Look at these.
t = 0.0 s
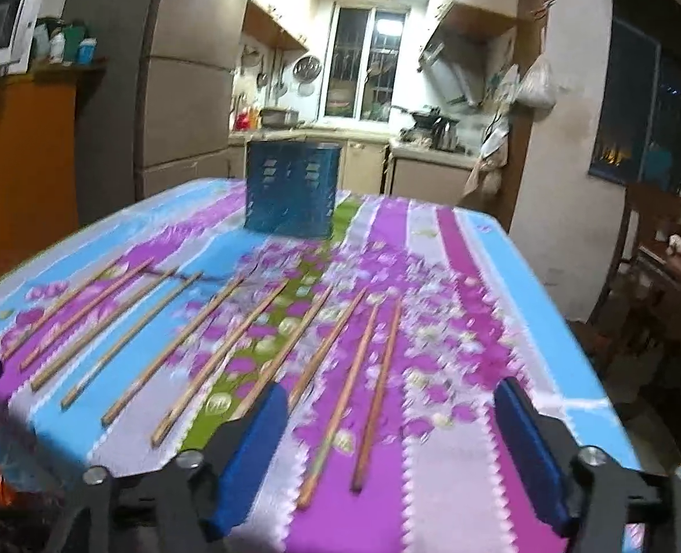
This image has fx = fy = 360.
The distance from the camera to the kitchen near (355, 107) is 3.5 metres.
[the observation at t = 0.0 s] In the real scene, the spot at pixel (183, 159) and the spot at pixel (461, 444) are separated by 1.3 metres, point to point.
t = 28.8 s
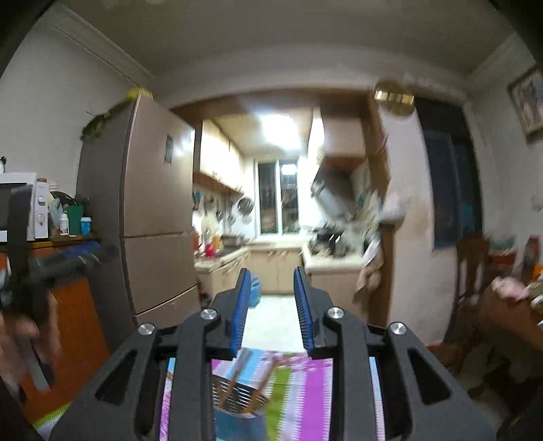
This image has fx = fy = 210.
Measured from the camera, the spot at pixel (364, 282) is 1.4 metres away.
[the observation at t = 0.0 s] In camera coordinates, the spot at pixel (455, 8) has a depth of 1.5 metres.
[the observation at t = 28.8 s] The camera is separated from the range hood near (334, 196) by 2.2 metres.
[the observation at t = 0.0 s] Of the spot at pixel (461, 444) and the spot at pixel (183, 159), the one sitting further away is the spot at pixel (183, 159).
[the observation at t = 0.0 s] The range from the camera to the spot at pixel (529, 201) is 1.5 metres.
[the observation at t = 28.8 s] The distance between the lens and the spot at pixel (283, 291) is 3.1 metres.
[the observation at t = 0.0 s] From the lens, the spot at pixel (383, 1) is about 2.9 metres away.
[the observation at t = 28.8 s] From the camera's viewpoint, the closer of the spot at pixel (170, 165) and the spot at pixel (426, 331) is the spot at pixel (170, 165).
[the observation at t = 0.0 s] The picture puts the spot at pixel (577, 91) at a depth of 1.2 metres.
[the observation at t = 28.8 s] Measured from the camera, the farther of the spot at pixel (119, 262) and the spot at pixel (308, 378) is the spot at pixel (119, 262).
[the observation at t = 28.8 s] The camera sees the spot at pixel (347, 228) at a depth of 2.4 metres.
